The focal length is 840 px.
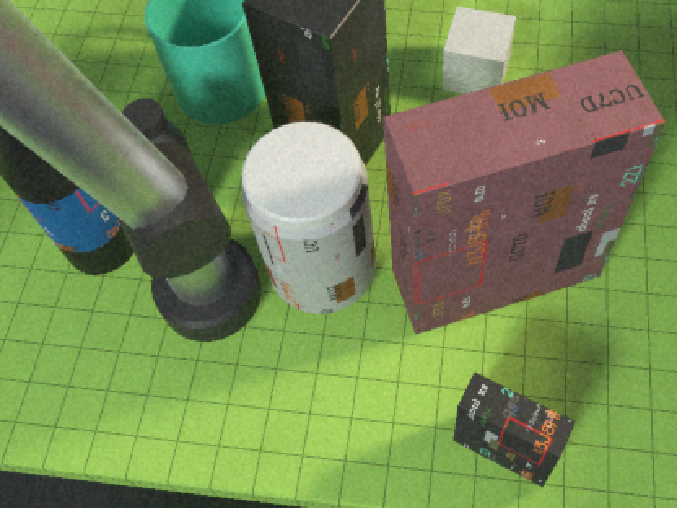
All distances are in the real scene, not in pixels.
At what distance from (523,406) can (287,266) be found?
0.189m

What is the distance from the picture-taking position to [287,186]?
0.555m

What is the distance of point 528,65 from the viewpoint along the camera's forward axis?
770mm

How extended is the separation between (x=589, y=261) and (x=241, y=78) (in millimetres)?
331

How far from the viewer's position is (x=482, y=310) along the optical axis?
653mm

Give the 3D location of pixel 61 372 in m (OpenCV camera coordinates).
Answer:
(-0.214, 0.091, 0.670)

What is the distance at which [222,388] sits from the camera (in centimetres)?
65.2

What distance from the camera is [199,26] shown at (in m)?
0.769

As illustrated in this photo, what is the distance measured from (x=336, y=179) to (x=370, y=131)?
16.1 centimetres

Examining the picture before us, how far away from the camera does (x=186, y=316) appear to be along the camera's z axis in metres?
0.643

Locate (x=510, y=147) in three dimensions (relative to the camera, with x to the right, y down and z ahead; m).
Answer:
(0.099, -0.062, 0.480)

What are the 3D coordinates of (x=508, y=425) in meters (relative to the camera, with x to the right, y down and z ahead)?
(0.107, 0.108, 0.532)

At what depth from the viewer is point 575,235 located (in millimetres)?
582

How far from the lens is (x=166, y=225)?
52.5cm

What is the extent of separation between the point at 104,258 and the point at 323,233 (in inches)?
8.62

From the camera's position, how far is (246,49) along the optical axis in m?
0.709
